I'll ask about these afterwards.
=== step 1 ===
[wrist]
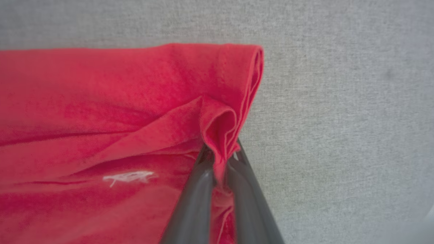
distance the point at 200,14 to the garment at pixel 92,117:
8.1cm
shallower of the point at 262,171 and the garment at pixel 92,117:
the garment at pixel 92,117
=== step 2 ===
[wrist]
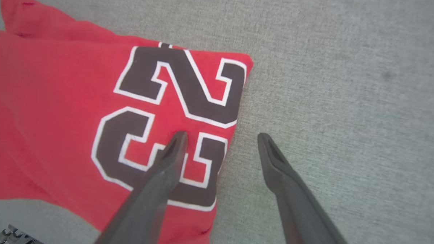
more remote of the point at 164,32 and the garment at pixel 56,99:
the point at 164,32
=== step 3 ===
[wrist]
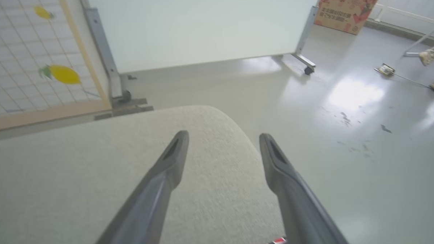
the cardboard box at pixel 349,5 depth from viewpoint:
167.4cm
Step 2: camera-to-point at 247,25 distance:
12.9cm
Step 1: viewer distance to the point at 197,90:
9.5cm
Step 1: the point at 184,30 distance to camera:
9.8cm
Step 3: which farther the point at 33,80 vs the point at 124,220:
the point at 33,80
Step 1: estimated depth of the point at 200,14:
9.8cm
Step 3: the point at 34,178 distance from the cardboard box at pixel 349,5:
242.5cm
